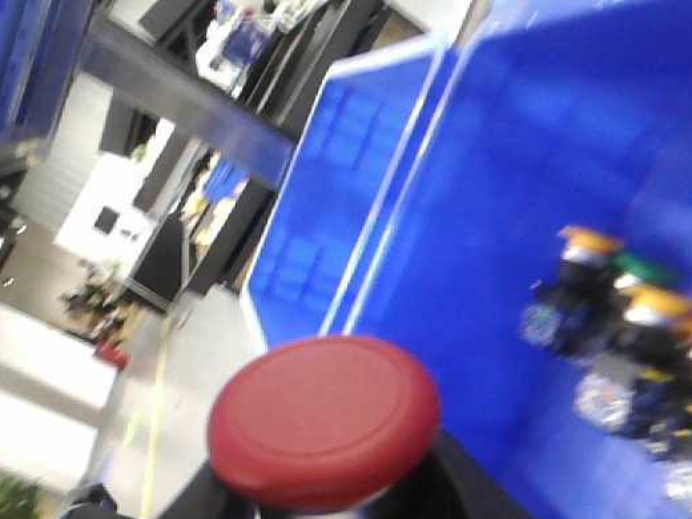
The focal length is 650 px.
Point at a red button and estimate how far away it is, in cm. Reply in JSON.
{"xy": [328, 418], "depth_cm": 9.2}
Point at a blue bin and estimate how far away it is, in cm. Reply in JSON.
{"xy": [594, 113], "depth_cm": 43.8}
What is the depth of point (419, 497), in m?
0.094
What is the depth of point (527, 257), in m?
0.465
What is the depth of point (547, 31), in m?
0.357
